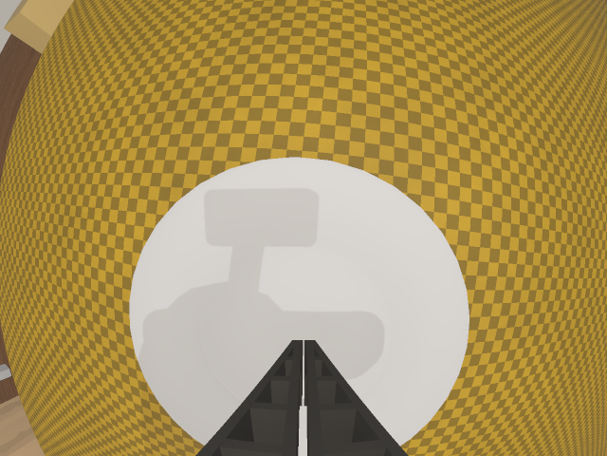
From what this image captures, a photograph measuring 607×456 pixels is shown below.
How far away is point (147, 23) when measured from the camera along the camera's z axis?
0.168 m

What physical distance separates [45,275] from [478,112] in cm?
40.0

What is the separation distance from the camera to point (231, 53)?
0.526ft

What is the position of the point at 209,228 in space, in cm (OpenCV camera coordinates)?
(-5.3, 0.0, 14.2)

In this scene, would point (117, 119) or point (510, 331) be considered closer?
point (510, 331)

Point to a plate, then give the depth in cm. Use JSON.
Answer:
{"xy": [298, 281], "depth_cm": 14.7}

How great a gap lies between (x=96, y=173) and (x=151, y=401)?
18.9cm

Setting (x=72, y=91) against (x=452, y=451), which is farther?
(x=72, y=91)

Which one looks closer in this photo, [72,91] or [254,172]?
[254,172]

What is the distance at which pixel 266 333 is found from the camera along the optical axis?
14.7cm

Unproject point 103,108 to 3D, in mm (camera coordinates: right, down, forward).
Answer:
(-175, -104, 166)

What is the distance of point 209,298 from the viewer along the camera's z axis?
0.150 m

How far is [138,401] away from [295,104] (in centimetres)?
25.9

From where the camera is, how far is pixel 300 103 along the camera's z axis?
15.6 cm

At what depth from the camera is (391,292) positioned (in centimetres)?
14.2

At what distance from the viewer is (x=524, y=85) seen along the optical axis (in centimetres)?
14.7

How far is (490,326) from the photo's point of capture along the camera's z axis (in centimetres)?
14.2

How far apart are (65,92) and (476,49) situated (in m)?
0.402
